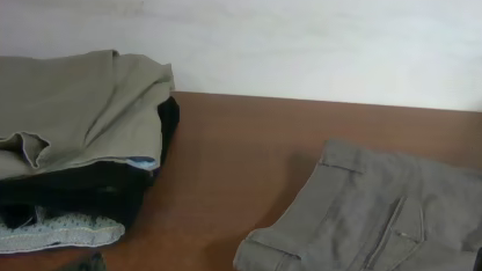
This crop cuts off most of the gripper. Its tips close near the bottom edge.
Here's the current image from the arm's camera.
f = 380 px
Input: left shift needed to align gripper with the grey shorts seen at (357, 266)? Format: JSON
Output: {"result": false}
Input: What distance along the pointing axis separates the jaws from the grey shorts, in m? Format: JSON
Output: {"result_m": 0.176}
